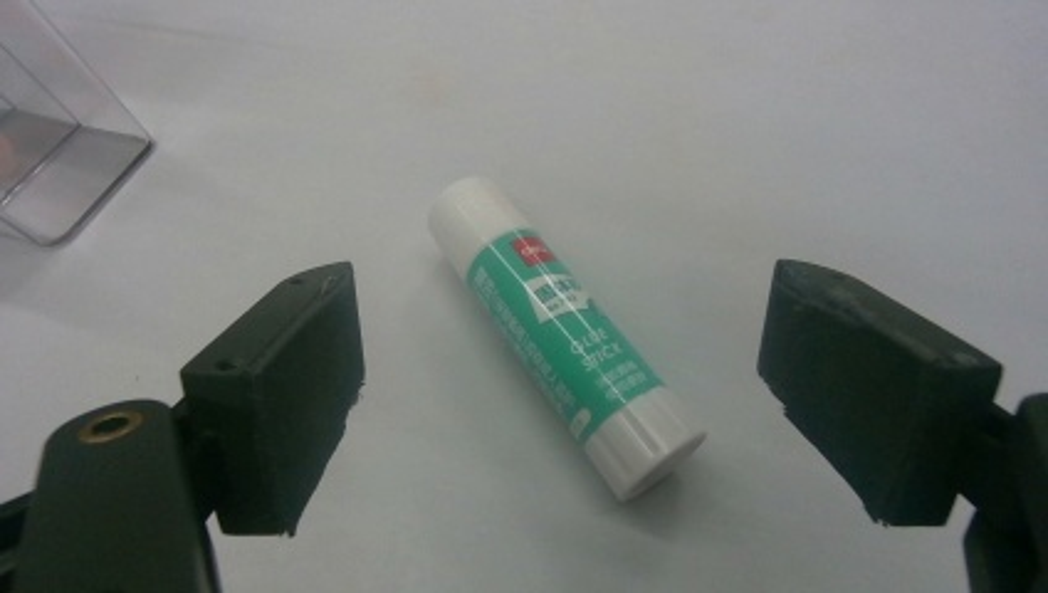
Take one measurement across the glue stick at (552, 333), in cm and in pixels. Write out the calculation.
True span ≈ 2.3 cm
Edge pixels: (520, 357), (595, 304)
Span in pixels = √((595 − 520)² + (357 − 304)²) = 92 px
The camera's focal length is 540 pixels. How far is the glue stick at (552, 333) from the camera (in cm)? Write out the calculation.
Distance from the camera = focal length × true span ÷ span in pixels = 540 × 2.3 ÷ 92 = 13.5 cm
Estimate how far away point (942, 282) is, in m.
0.15
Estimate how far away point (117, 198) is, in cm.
20.7
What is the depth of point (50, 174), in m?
0.19
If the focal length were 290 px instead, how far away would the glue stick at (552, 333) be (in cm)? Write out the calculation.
Distance from the camera = focal length × true span ÷ span in pixels = 290 × 2.3 ÷ 92 = 7.2 cm
